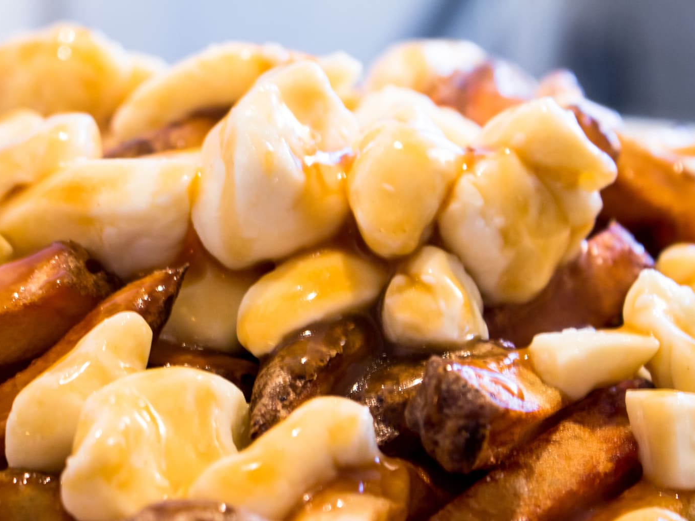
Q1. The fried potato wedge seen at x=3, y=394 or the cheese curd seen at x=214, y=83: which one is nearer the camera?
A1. fried potato wedge

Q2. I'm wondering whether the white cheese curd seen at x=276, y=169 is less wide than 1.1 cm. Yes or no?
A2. no

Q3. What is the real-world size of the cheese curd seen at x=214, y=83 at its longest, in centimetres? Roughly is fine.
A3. 4

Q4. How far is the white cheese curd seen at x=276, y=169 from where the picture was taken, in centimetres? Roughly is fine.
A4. 18

